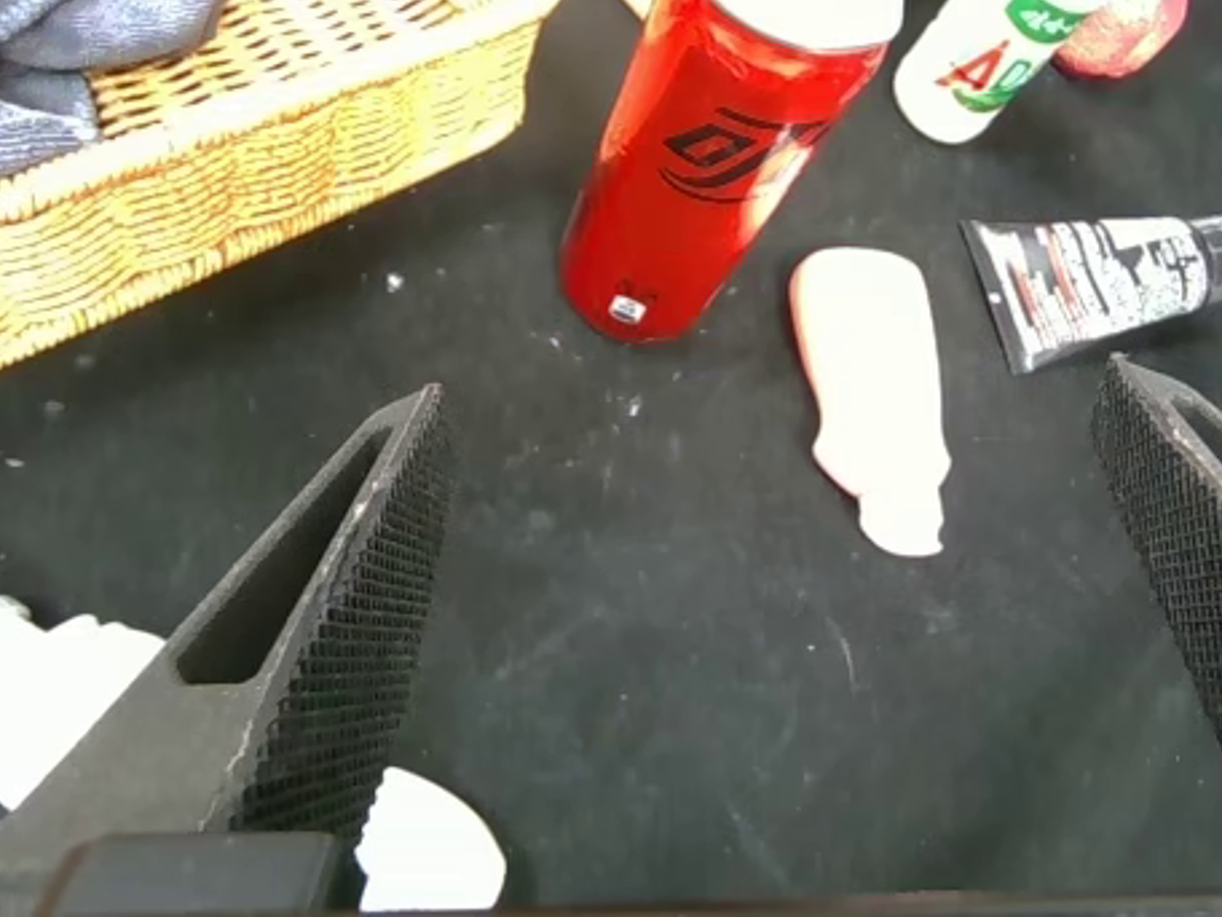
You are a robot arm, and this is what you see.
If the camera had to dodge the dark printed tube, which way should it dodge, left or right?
left
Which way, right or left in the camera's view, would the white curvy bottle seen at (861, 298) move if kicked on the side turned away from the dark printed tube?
right
